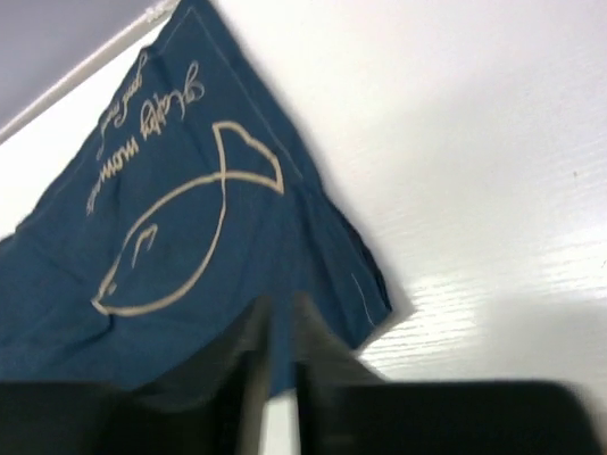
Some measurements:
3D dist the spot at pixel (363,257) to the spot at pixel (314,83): 141 millimetres
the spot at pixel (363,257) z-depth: 293 millimetres
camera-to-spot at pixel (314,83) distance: 343 millimetres
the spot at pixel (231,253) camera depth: 359 millimetres
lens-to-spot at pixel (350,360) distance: 89 millimetres
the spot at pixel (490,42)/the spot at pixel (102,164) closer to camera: the spot at pixel (490,42)
